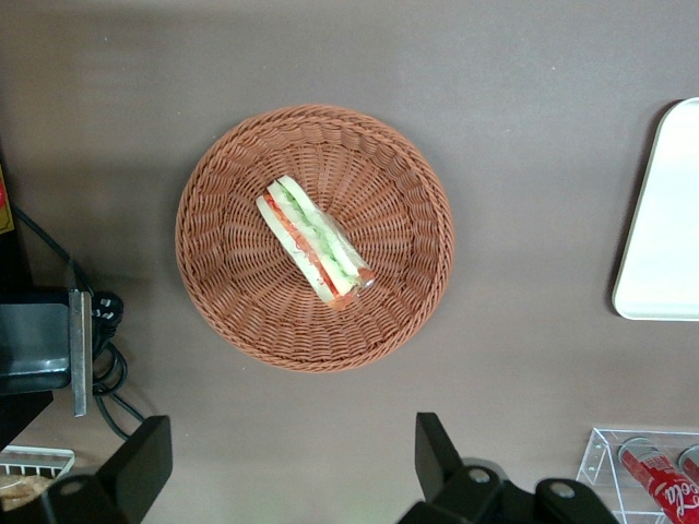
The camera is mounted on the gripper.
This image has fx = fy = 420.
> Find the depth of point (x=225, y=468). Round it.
24 in
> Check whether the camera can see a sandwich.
Yes
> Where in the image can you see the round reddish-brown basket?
(x=220, y=284)
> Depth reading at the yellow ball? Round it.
I don't see the yellow ball anywhere in the frame.
